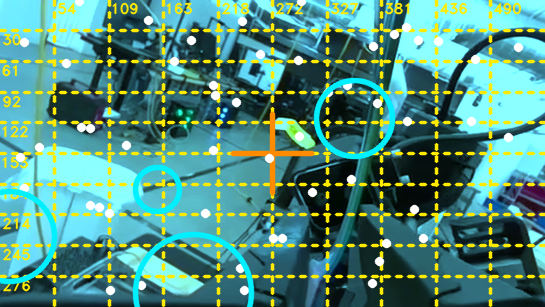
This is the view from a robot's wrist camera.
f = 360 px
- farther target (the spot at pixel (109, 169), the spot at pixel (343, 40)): spot at pixel (343, 40)
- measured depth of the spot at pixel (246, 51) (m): 6.1
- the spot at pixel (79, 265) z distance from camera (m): 1.1
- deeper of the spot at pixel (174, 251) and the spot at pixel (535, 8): spot at pixel (535, 8)
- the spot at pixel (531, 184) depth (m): 5.2
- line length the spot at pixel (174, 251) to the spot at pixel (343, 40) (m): 4.6
